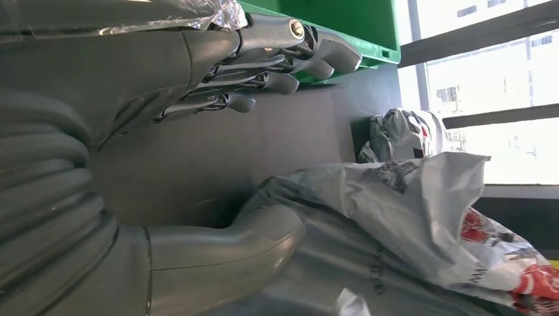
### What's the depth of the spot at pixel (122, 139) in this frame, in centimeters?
18.1 cm.

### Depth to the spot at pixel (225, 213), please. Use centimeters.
23.6 cm.

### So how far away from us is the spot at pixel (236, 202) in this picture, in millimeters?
246 mm.

